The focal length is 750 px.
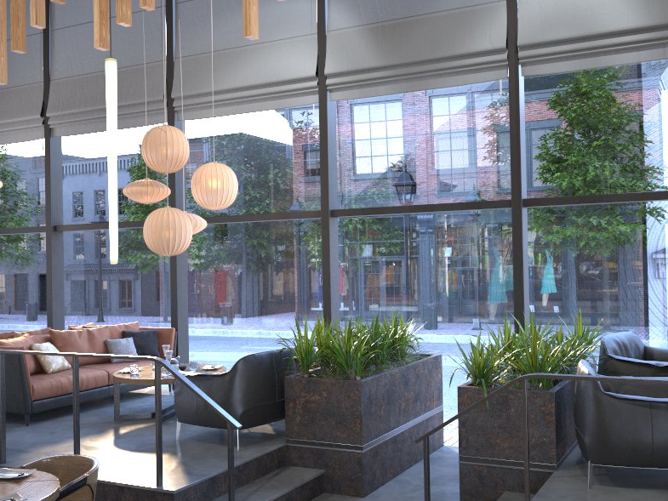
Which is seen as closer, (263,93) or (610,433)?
(610,433)

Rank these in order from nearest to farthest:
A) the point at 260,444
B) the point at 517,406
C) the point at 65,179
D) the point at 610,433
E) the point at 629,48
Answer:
the point at 610,433 < the point at 517,406 < the point at 260,444 < the point at 629,48 < the point at 65,179

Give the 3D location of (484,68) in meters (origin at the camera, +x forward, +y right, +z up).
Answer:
(7.29, 1.46, 1.77)

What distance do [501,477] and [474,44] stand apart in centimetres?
410

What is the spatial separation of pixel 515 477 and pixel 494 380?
0.74 m

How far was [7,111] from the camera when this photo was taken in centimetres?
1036

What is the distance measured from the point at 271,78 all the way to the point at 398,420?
4.05 metres

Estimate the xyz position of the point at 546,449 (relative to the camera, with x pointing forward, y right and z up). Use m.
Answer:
(5.16, 1.47, -1.37)

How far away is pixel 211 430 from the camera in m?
6.69

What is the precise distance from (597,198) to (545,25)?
169cm

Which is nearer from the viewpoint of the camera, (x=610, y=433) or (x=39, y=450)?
(x=610, y=433)

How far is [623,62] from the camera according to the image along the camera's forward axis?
22.0 feet

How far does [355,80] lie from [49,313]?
5.17 m

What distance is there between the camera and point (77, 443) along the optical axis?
539cm

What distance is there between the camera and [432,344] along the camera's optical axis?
20.0m

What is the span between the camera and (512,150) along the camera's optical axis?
23.4 feet

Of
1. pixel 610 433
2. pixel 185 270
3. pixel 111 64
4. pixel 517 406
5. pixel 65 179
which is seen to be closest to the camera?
pixel 111 64

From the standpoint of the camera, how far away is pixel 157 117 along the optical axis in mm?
9205

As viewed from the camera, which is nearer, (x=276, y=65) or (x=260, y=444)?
(x=260, y=444)

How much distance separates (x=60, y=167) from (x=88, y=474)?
6.35 meters

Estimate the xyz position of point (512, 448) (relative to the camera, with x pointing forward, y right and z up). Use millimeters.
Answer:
(5273, 1259, -1396)

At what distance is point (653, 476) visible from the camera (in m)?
4.92

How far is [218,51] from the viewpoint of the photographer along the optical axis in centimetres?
876
